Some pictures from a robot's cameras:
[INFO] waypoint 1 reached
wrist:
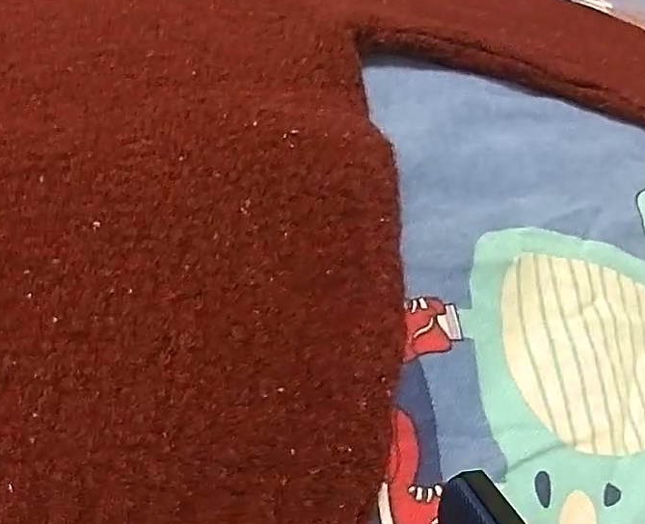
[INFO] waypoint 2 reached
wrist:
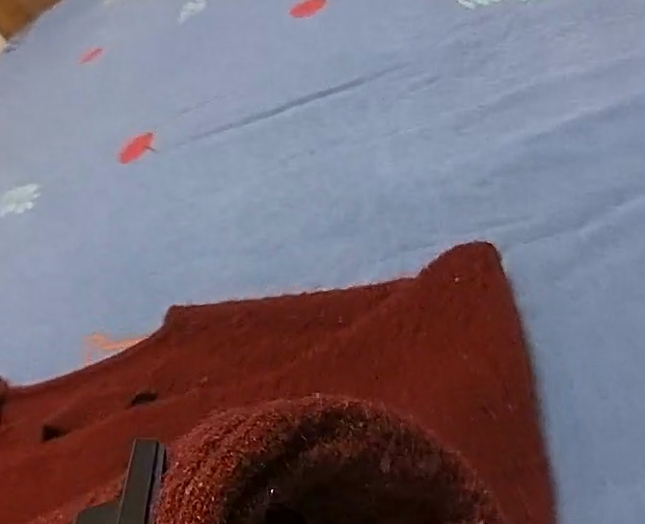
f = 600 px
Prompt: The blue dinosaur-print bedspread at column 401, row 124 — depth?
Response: 42.1cm

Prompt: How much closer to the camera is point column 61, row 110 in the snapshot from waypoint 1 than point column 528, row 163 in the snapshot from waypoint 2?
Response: 14.2cm

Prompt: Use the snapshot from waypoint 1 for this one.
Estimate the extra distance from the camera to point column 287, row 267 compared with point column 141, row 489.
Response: 4.1cm

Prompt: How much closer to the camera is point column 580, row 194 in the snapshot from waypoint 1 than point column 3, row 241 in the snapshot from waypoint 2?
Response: 32.4cm

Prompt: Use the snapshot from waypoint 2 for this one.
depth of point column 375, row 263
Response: 34.4cm

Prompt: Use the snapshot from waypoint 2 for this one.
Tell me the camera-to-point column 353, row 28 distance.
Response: 54.7cm

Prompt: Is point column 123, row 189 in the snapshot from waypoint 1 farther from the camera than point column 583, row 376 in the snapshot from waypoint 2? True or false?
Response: false

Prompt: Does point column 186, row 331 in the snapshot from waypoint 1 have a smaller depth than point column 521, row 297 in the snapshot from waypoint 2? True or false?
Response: true

